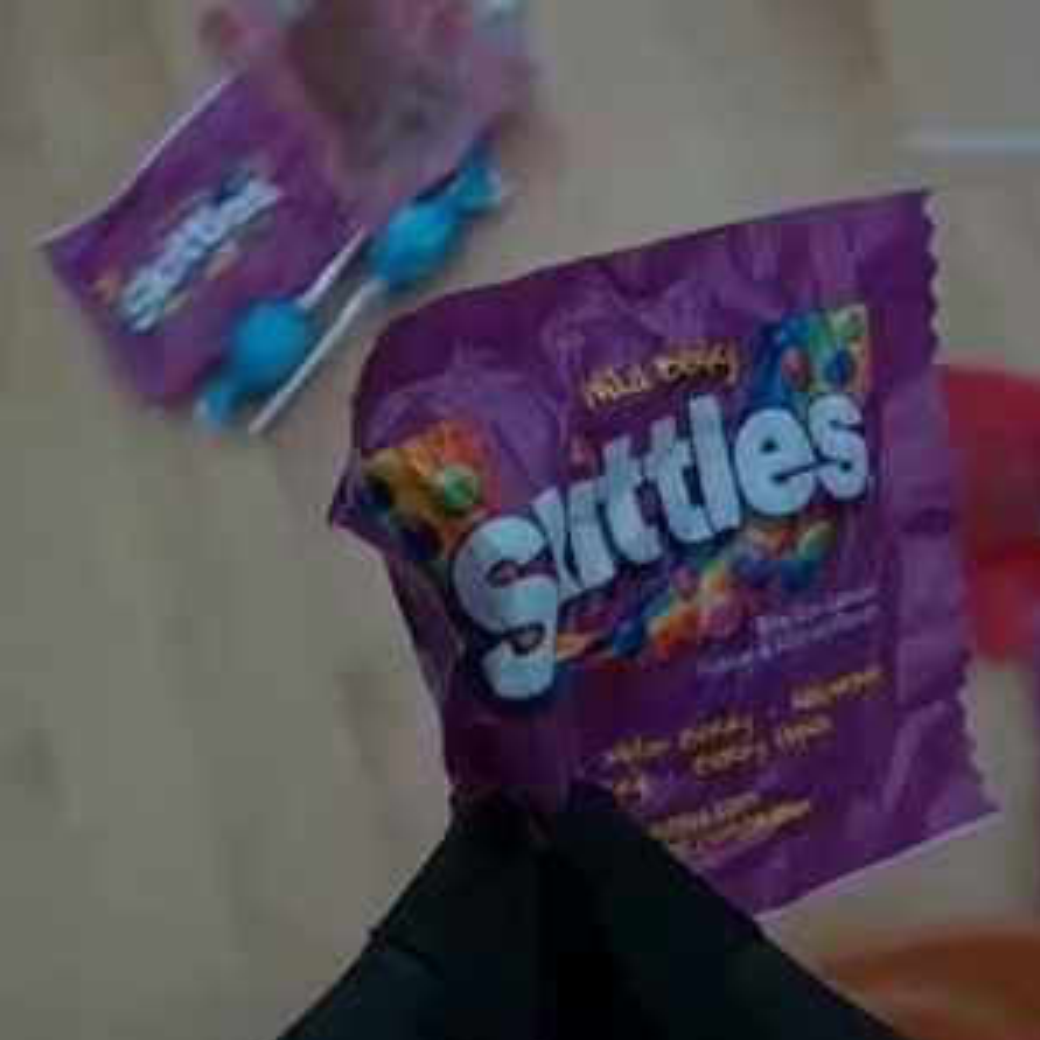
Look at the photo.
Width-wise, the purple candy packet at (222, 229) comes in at eight centimetres.
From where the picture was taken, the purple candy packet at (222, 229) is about thirty-three centimetres away.
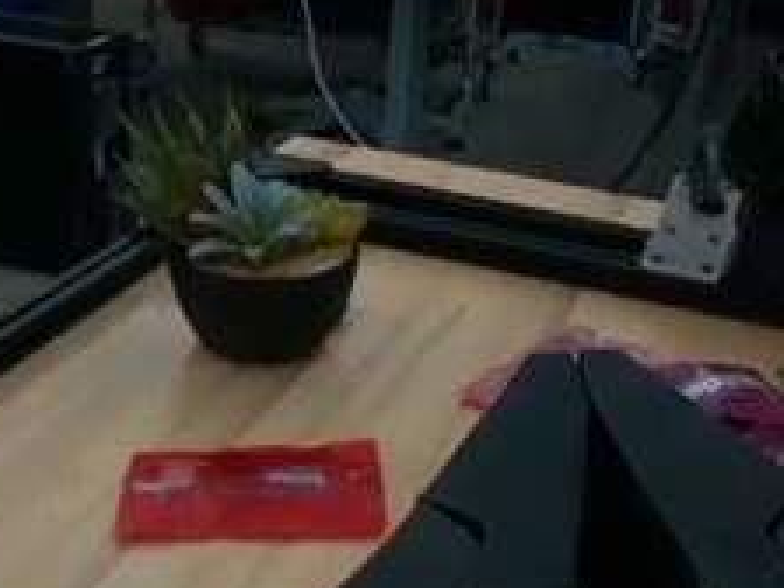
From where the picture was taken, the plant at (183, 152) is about fifty-eight centimetres away.
